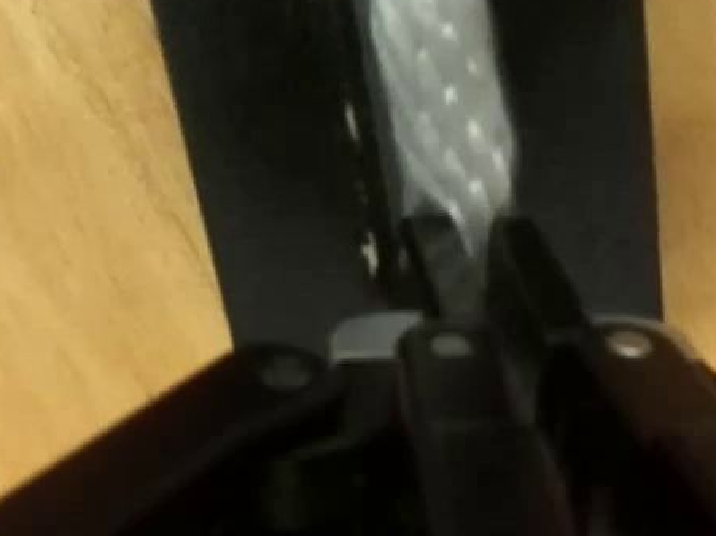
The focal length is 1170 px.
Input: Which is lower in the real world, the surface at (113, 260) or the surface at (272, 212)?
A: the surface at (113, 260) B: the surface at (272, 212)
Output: A
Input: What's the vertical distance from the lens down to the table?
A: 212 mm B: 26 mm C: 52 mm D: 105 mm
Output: A
